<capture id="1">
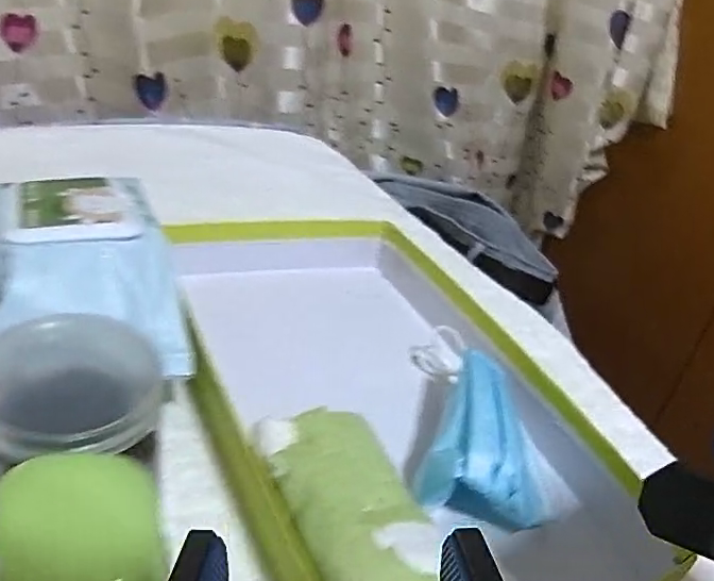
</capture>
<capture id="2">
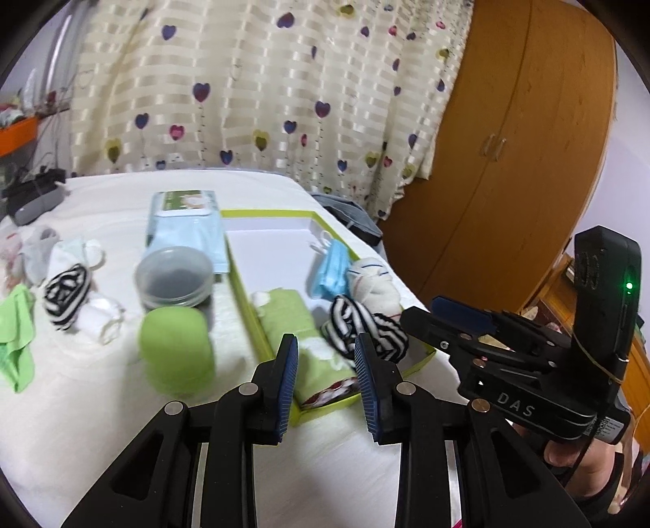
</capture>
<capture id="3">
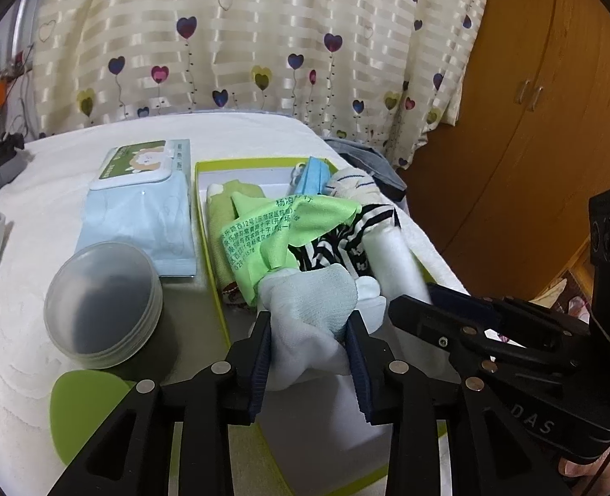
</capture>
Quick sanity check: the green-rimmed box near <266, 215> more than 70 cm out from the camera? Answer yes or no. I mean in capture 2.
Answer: No
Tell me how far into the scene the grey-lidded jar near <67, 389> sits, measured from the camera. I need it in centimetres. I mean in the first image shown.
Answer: The grey-lidded jar near <67, 389> has a depth from the camera of 19.7 cm.
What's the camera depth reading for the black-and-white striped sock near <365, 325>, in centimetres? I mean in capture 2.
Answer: The black-and-white striped sock near <365, 325> appears at a camera distance of 20.3 cm.
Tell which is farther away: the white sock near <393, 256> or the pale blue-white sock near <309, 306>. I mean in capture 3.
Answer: From the camera's viewpoint, the farther of the white sock near <393, 256> and the pale blue-white sock near <309, 306> is the white sock.
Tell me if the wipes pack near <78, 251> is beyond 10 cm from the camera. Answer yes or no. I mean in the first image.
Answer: Yes
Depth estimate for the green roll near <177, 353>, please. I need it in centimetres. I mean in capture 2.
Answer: From the lens, the green roll near <177, 353> is about 12.4 cm away.
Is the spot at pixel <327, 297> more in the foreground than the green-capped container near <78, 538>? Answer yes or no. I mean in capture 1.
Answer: No
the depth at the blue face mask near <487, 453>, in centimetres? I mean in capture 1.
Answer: The distance between the camera and the blue face mask near <487, 453> comes out to 24.1 cm.
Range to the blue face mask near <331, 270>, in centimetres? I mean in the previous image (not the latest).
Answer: The range from the camera to the blue face mask near <331, 270> is 26.6 cm.
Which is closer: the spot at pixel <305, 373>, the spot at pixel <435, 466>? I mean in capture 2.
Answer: The spot at pixel <305, 373> and the spot at pixel <435, 466> differ in depth, and the closer of them is the spot at pixel <435, 466>.
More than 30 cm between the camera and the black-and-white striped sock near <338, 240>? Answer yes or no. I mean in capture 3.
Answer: No
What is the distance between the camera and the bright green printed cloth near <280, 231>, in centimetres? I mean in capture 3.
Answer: Along the camera's viewing axis, the bright green printed cloth near <280, 231> is 14.5 cm out.
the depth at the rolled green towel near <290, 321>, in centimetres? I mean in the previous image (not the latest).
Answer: The estimated depth of the rolled green towel near <290, 321> from the camera is 19.9 cm.
